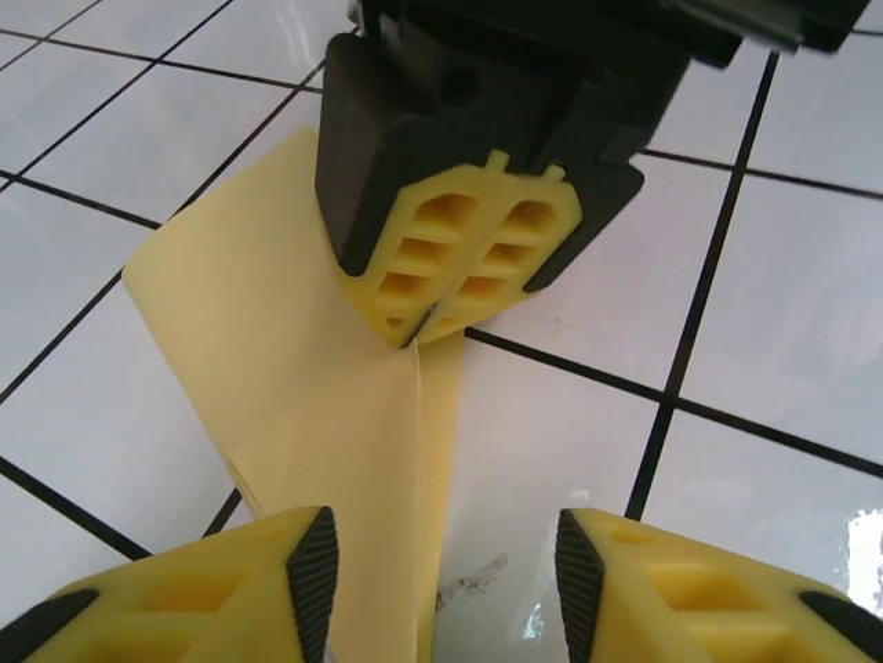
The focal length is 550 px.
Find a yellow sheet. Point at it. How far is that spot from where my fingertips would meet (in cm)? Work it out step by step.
Where the fingertips would meet: pixel (447, 533), depth ≈ 9.4 cm
Yellow sheet: pixel (320, 415), depth ≈ 16.4 cm
Ahead = object depth − fingertip depth = 16.4 − 9.4 = 7.0 cm
Right of the fingertips ≈ -3.7 cm
Down from the fingertips ≈ -1.0 cm
Total distance = √(ahead² + right² + down²) = √(7.0² + (-3.7)² + (-1.0)²) = 8.0 cm
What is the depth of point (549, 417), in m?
0.15
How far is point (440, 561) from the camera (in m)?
0.14
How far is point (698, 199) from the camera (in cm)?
19.1
